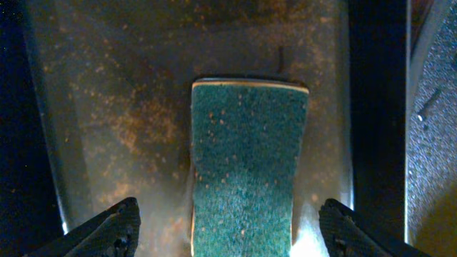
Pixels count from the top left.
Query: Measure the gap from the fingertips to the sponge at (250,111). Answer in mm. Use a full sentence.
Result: The sponge at (250,111) is located 43 mm from the end effector's fingertips.
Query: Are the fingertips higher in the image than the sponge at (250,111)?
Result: No.
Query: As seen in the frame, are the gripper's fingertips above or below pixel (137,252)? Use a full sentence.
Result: In the frame, the gripper's fingertips are above pixel (137,252).
